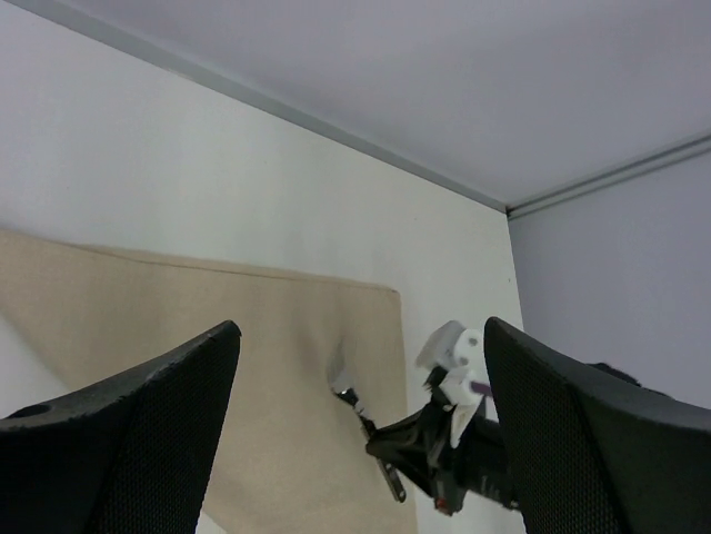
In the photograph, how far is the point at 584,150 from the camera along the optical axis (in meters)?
0.733

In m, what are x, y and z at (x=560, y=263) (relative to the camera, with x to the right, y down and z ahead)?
(0.396, -0.012, 0.863)

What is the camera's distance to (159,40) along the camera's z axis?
457mm

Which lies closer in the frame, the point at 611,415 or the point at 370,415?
the point at 611,415

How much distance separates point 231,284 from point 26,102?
0.757 feet

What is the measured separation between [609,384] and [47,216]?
41.0 cm

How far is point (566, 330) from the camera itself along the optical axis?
836 millimetres

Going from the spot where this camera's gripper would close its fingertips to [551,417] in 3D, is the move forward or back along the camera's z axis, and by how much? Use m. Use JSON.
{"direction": "back", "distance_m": 0.056}

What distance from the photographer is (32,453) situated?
5.7 centimetres

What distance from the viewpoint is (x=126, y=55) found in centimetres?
43.0

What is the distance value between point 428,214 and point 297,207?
25.8 cm

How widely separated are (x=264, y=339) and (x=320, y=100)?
0.319 meters

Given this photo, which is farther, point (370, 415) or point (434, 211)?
point (434, 211)

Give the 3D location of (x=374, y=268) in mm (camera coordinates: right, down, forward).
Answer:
(18, -1, 595)

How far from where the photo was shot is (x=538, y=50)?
0.505m

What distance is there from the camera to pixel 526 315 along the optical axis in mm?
898

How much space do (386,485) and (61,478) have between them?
514 millimetres

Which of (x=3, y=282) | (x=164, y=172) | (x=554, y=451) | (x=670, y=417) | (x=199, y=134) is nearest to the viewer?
(x=670, y=417)

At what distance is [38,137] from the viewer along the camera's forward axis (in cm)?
36.1

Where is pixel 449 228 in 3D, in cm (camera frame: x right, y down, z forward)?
(14.9, -6.9, 74.1)

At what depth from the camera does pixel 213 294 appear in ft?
1.413

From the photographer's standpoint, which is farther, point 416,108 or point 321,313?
point 416,108

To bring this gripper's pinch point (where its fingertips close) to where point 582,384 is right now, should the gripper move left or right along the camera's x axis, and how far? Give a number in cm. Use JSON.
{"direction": "right", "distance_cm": 4.6}

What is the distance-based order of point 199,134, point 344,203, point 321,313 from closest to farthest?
point 199,134
point 321,313
point 344,203

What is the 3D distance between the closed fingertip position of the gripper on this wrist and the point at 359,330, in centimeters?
40.3

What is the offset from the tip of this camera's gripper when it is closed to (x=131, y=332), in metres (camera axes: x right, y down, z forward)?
(-0.196, 0.036, 0.223)

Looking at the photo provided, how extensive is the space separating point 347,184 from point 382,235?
8.8 cm
